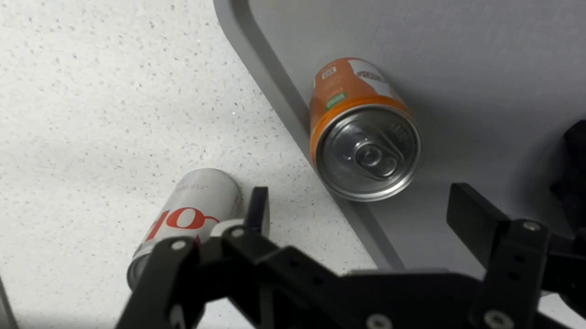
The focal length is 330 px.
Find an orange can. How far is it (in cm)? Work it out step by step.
Pixel: (366, 137)
Edge pixels: (310, 130), (417, 129)
Apparent size = sqrt((417 - 310)^2 + (130 - 129)^2) = 107 px
Physical size ≈ 5.2 cm
Depth = focal length * physical size / apparent size = 330 * 5.2 / 107 = 16.0 cm
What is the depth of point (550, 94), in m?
0.254
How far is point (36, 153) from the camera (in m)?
0.287
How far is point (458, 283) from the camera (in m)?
0.090
